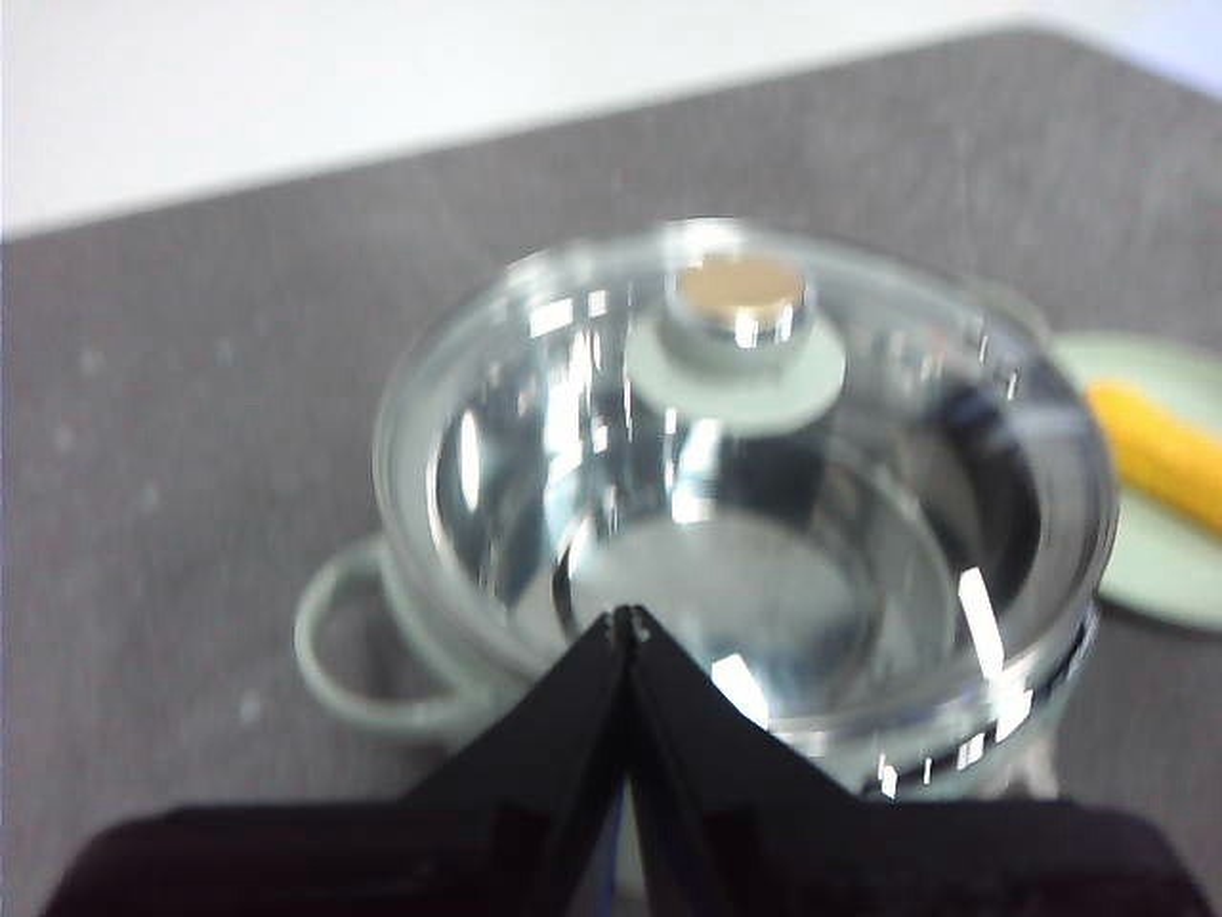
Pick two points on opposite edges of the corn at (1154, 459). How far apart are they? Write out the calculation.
True size ~ 4.4 cm
Edges: (1138, 487), (1179, 416)
Size in the image = sqrt((1179 - 1138)**2 + (487 - 416)**2) = 82 px
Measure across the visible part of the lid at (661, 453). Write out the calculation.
True size ~ 24.2 cm
Edges: (388, 388), (1103, 558)
Size in the image = sqrt((1103 - 388)**2 + (558 - 388)**2) = 735 px
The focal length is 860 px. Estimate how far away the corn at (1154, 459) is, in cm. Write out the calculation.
Depth = focal length * true size / size in the image = 860 * 4.4 / 82 = 46.1 cm
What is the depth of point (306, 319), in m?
0.578
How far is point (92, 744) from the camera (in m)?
0.372
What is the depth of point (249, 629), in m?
0.411
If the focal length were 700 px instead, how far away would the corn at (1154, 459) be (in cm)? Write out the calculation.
Depth = focal length * true size / size in the image = 700 * 4.4 / 82 = 37.6 cm
